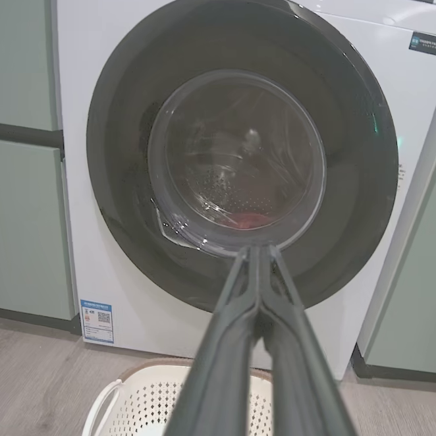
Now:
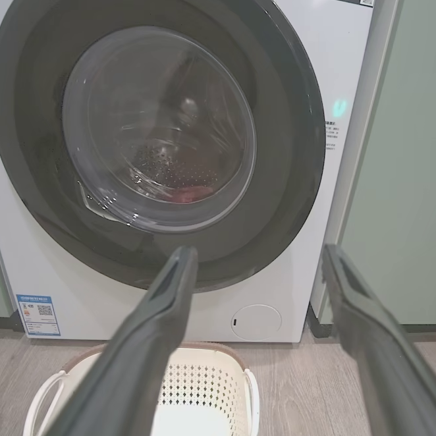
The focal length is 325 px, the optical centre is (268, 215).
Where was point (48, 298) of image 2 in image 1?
[108, 306]
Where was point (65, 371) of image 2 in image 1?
[121, 380]
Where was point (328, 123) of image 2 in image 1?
[399, 165]
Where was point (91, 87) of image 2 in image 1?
[175, 118]
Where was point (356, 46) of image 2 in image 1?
[430, 93]
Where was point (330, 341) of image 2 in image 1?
[373, 383]
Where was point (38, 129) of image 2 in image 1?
[125, 153]
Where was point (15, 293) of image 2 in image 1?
[80, 298]
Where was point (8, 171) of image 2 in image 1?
[94, 188]
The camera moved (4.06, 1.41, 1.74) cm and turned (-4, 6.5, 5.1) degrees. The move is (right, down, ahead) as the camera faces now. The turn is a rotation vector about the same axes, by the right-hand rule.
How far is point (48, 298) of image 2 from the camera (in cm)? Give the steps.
Match in image 1: (108, 306)
Lens distortion: too large to triangulate
Depth by eye ≈ 64.0 cm
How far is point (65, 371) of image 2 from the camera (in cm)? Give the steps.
Match in image 1: (121, 380)
Lens distortion: too large to triangulate
Depth by eye ≈ 49.2 cm
